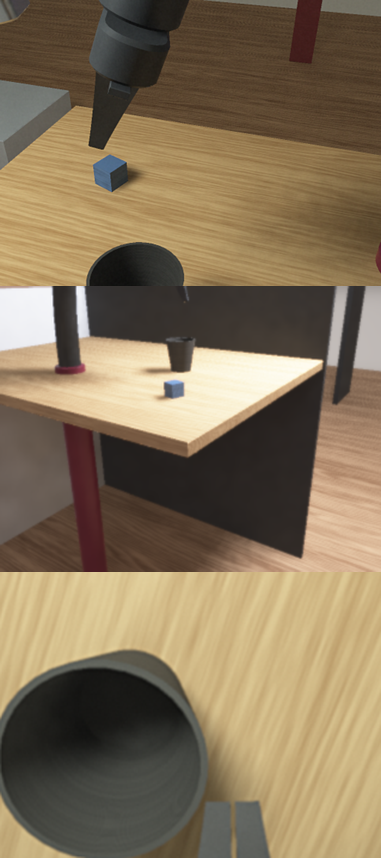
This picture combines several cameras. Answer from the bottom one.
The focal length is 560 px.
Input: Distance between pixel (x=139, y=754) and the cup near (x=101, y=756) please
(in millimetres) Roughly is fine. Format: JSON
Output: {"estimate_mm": 21}
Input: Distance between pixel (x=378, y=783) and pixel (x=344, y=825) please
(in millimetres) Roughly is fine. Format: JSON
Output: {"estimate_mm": 34}
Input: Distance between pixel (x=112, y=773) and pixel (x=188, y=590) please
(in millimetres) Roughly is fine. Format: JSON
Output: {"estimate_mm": 106}
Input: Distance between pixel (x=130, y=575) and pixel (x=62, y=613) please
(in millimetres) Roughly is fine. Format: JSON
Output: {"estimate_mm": 43}
